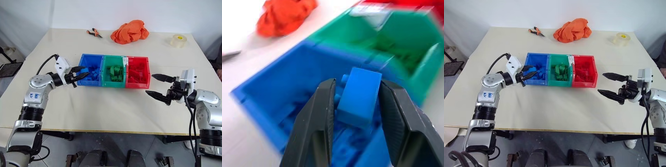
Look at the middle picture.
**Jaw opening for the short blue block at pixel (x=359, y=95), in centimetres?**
roughly 2 cm

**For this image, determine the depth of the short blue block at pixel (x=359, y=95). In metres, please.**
roughly 0.08 m

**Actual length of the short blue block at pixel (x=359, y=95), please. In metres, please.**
roughly 0.03 m

